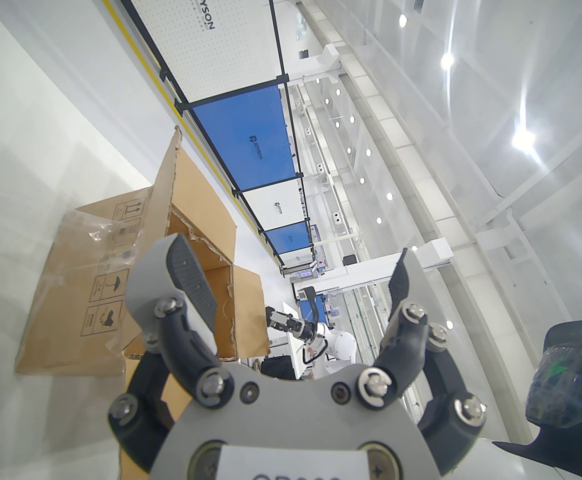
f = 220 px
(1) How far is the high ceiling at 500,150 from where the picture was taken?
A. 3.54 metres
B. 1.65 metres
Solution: A.
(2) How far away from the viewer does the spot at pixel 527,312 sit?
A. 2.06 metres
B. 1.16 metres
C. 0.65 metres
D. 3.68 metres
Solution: D.
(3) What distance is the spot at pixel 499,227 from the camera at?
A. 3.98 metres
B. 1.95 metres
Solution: A.
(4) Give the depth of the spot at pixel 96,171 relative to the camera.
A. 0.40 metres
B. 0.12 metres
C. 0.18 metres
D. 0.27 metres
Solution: A.
